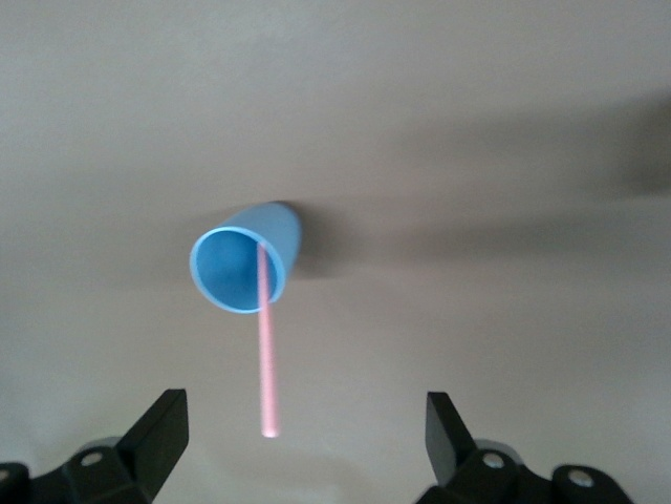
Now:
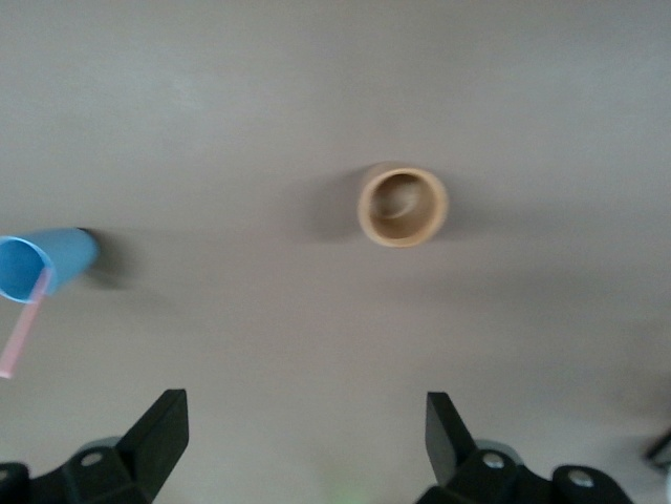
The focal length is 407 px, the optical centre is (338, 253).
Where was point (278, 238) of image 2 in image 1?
[568, 192]
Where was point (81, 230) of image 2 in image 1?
[281, 204]
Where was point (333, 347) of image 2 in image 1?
[632, 338]
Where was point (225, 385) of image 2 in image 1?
[466, 389]
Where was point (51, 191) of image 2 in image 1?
[238, 155]
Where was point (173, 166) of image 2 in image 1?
[412, 98]
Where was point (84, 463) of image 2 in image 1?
on the gripper
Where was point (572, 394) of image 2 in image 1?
out of view
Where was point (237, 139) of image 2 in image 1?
[519, 40]
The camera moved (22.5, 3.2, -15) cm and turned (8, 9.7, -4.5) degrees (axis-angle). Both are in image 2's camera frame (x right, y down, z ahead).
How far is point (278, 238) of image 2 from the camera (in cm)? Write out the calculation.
In image 1: (568, 192)
Lens distortion: small
Corrected for the turn = (568, 192) rotated by (-8, -9.7, 4.5) degrees = (484, 266)
Parallax in x = 484 - 278 = 206 px
Pixels from centre = 484 - 338 = 146 px
Depth = (focal length * move right - pixels from centre * move ahead) / parallax = (407 * 22.5 - 146 * (-15)) / 206 = (9157.5 - (-2190)) / 206 = 11347.5 / 206 = 55.1 cm
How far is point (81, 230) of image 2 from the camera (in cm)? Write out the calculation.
In image 1: (281, 204)
Lens distortion: small
Corrected for the turn = (281, 204) rotated by (-8, -9.7, 4.5) degrees = (211, 253)
Parallax in x = 211 - 81 = 130 px
Pixels from centre = 211 - 338 = -127 px
Depth = (focal length * move right - pixels from centre * move ahead) / parallax = (407 * 22.5 - (-127) * (-15)) / 130 = (9157.5 - 1905) / 130 = 7252.5 / 130 = 55.8 cm
